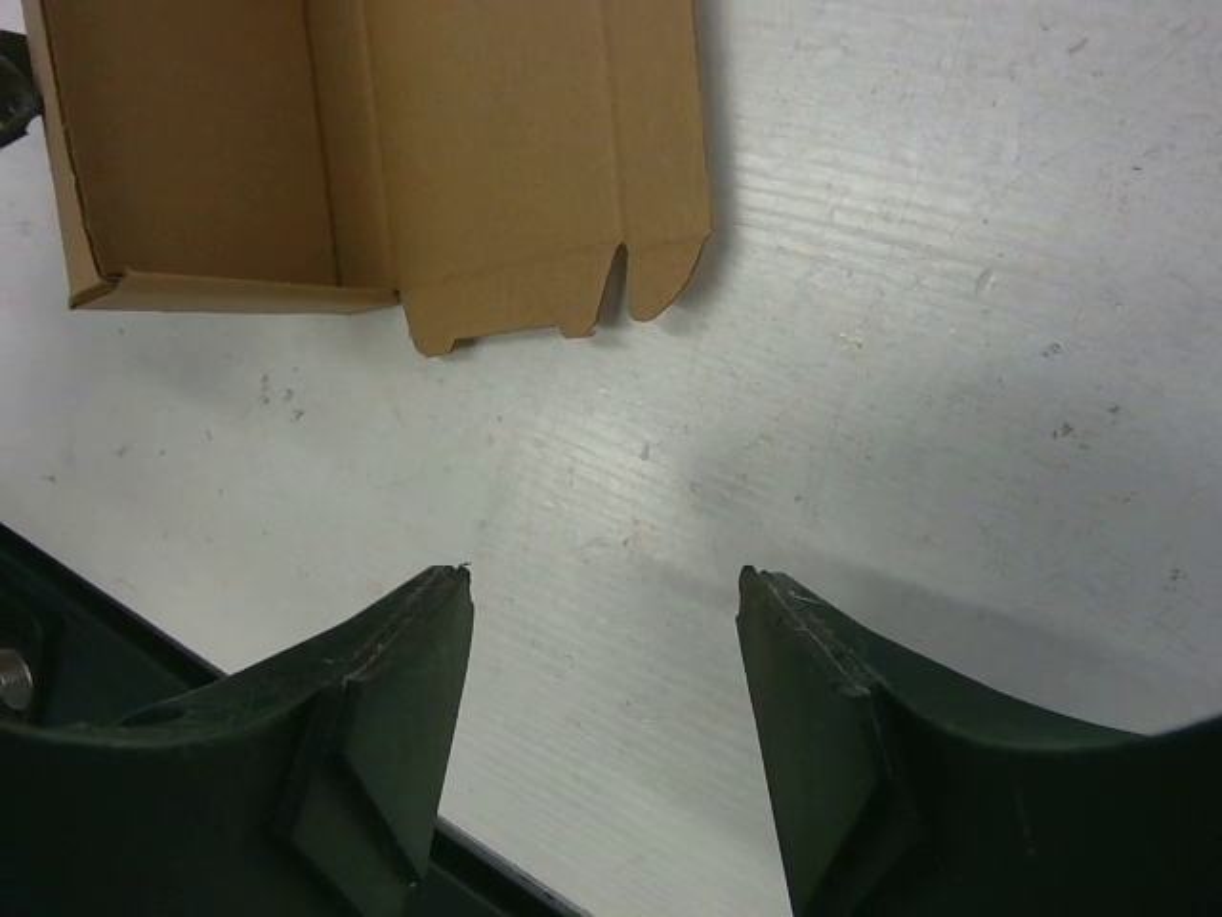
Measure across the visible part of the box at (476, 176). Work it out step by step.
Physical size: about 15.3 cm
Edge pixels: (54, 176), (705, 176)
Size in the image = 705 - 54 = 651 px
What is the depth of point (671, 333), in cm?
20.3
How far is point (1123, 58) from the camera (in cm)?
15.5
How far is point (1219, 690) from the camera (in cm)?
16.2
